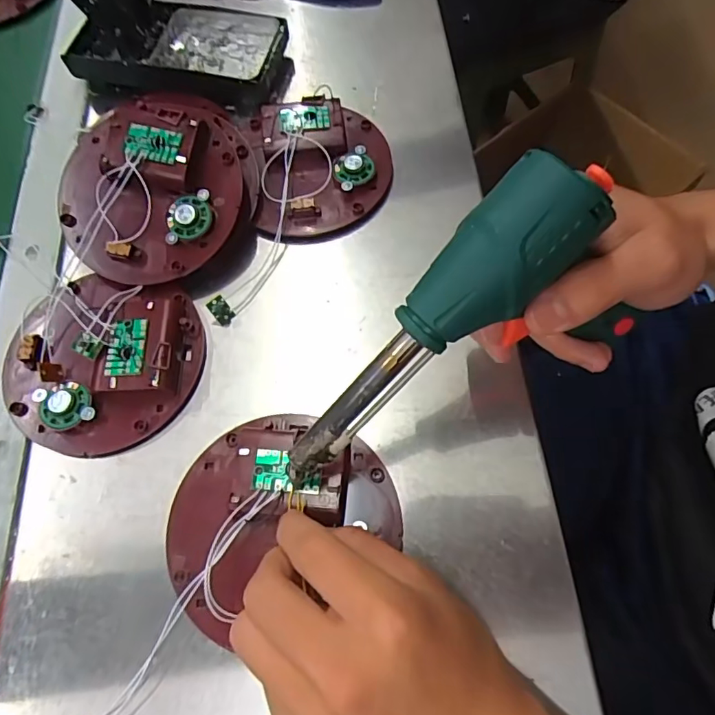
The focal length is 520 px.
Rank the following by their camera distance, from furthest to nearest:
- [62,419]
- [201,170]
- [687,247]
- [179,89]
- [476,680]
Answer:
[179,89] → [201,170] → [62,419] → [687,247] → [476,680]

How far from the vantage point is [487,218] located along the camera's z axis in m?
0.199

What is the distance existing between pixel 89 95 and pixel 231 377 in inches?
11.80

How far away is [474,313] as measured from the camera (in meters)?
0.209

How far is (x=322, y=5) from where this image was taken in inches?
18.85

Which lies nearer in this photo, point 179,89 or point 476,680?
point 476,680

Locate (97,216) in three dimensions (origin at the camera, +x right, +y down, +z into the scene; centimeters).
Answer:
(-17.0, -9.2, 33.8)

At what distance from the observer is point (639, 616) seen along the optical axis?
0.370m

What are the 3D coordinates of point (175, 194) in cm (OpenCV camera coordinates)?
(-11.8, -10.6, 33.7)

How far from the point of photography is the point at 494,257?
19.8 cm

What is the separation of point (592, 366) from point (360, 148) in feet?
0.731

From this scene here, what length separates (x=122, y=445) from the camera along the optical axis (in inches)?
11.81

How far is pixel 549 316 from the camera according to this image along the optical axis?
0.719ft

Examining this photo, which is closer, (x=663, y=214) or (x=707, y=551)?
(x=663, y=214)

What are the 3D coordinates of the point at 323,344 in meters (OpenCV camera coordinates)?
(-0.021, -0.008, 0.325)

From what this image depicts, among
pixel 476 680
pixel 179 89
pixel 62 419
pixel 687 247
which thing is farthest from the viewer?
pixel 179 89

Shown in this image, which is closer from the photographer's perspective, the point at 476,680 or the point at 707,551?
the point at 476,680

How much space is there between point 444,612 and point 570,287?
143 millimetres

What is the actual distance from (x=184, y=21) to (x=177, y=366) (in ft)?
1.031

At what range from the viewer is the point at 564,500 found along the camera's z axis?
1.335ft

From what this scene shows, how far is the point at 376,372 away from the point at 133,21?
377 millimetres

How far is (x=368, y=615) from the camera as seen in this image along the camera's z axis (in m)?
0.187

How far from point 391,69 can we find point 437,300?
323 millimetres
